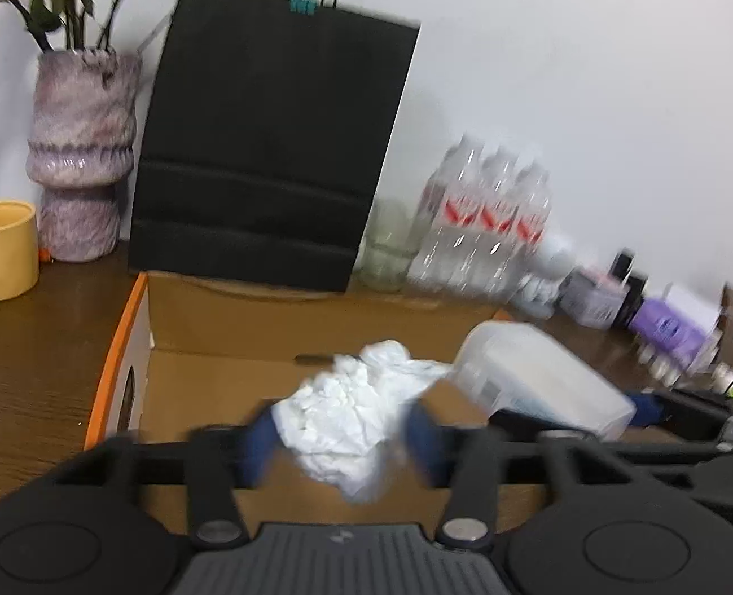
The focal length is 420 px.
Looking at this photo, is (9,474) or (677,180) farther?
(677,180)

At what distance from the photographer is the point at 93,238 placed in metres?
0.41

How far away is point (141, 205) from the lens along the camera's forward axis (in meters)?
0.39

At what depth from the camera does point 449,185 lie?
54.7 centimetres

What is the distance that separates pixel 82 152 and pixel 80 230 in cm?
9.4

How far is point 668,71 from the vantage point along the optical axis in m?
0.57

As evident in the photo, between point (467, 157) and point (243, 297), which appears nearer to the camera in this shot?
point (243, 297)

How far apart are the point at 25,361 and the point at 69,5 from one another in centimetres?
33.6

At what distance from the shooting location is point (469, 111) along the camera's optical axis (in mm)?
549

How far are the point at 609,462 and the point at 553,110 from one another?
0.64m

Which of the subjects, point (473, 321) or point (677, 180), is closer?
point (473, 321)

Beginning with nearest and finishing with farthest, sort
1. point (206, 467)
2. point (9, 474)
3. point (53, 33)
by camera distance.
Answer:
1. point (206, 467)
2. point (9, 474)
3. point (53, 33)

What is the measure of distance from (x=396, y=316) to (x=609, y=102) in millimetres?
568

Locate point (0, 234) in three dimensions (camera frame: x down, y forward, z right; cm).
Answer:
(-6.1, 27.5, -33.4)

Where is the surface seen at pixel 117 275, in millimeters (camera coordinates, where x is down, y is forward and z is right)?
(-26, 410, -275)

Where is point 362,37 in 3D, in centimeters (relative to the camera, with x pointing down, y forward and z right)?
(-26.6, 37.3, -0.1)

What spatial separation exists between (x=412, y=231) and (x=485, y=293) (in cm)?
17.4

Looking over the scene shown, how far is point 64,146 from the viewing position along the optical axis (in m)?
0.33

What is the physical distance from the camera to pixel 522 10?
1.586ft

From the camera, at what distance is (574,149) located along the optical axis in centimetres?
61.3

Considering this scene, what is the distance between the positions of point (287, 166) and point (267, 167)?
0.02 meters

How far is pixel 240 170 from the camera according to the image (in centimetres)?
40.8

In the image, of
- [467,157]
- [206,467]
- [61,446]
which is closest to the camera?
[206,467]
